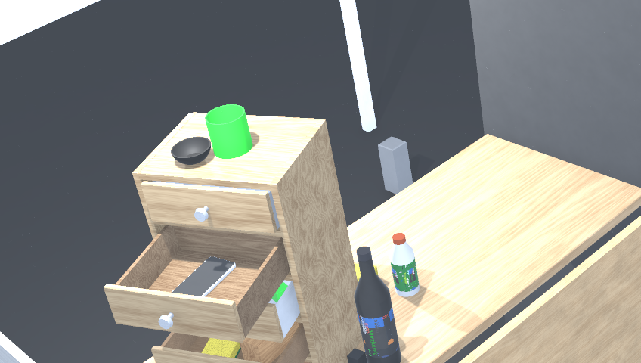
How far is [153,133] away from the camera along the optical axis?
526.8 centimetres

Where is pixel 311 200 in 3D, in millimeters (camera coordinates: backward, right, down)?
(-2153, -19, 37)

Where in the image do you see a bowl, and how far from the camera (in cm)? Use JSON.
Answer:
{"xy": [191, 150], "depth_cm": 216.4}

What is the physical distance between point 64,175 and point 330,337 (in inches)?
120.36

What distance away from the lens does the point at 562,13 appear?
2.677 m

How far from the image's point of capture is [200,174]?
209.3 cm

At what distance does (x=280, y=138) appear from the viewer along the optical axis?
2.160m

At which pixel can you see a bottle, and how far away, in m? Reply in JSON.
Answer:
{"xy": [376, 313], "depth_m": 2.262}

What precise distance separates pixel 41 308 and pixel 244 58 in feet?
6.909

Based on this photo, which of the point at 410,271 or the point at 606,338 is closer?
the point at 606,338

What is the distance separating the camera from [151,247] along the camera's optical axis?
2170 millimetres

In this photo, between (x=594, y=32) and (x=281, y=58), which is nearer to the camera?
(x=594, y=32)

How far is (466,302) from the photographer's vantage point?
2.497 metres

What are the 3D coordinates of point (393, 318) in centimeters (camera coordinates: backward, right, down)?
(-230.4, 15.6, 29.2)

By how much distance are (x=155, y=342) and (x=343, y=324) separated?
169.0cm

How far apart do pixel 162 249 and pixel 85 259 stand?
91.38 inches

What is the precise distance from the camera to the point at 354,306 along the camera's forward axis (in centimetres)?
240.2

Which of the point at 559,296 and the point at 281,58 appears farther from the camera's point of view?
the point at 281,58

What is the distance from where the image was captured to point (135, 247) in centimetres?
443.6
